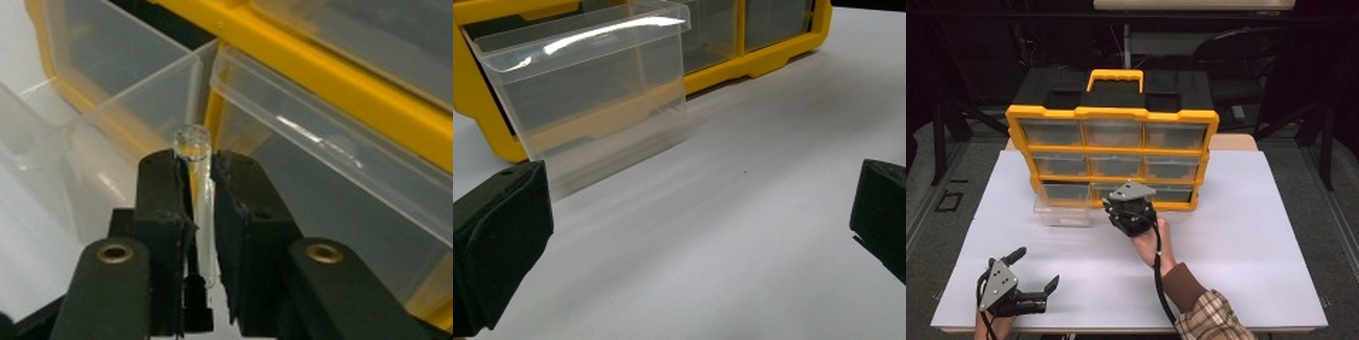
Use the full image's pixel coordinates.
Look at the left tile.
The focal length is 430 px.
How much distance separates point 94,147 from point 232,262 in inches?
3.29

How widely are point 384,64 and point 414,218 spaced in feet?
0.16

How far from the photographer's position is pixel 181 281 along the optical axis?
0.08m

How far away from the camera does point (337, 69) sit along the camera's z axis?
0.472 feet

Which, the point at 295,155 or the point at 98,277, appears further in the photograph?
the point at 295,155

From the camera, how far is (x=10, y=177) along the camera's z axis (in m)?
0.24

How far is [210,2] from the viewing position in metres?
0.16

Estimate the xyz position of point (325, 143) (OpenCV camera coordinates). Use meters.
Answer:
(0.032, -0.009, 0.151)

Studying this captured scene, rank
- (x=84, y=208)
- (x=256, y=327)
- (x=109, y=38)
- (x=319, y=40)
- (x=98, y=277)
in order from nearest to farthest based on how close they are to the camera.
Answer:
1. (x=98, y=277)
2. (x=256, y=327)
3. (x=319, y=40)
4. (x=84, y=208)
5. (x=109, y=38)

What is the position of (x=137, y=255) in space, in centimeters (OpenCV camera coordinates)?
(-1.5, 1.4, 6.9)

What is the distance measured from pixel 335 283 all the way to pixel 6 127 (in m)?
0.11

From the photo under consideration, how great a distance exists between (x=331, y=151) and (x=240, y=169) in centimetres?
6.4

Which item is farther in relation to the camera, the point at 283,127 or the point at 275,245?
the point at 283,127

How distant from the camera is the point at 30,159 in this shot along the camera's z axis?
129 millimetres

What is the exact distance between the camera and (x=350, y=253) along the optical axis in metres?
0.08

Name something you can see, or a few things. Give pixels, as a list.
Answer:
- small clear tube [192, 139]

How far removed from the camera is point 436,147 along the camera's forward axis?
0.438ft

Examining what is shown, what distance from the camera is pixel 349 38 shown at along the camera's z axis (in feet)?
0.46
